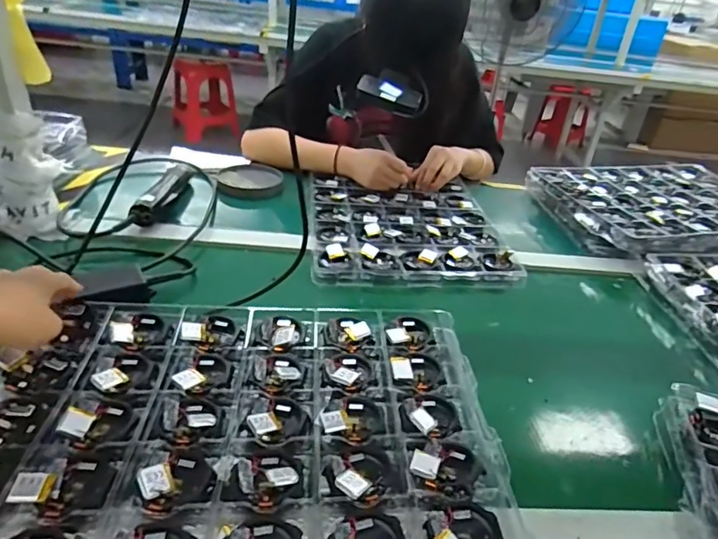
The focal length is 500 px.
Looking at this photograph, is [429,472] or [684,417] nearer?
[429,472]

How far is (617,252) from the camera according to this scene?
79.9cm

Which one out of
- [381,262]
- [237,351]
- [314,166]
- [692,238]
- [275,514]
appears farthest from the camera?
[314,166]

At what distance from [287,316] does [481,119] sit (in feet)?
2.546

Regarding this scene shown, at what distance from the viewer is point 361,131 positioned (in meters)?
1.070

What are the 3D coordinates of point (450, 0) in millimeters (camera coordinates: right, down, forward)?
(143, -418, 777)

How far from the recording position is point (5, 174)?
678mm

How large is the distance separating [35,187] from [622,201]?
0.924m

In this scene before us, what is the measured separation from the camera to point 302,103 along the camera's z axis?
1.049 m

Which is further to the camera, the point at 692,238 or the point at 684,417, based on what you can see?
the point at 692,238

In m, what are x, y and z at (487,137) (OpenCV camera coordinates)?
(0.297, -0.305, 1.151)

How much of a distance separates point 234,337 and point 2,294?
7.75 inches

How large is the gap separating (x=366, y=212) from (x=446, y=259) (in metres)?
0.180

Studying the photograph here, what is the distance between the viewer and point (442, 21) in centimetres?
80.1

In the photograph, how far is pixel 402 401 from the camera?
462mm

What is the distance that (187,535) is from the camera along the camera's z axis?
34.5 cm

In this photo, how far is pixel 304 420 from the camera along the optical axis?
436 millimetres

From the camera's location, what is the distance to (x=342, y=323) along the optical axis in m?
0.553

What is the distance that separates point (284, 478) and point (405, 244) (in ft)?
1.446

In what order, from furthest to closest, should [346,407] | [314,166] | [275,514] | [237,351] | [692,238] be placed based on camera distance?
[314,166], [692,238], [237,351], [346,407], [275,514]

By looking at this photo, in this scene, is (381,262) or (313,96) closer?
(381,262)

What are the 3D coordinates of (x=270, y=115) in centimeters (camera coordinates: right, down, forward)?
(-18.3, -31.9, 106.2)

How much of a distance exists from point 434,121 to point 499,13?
1.271 m
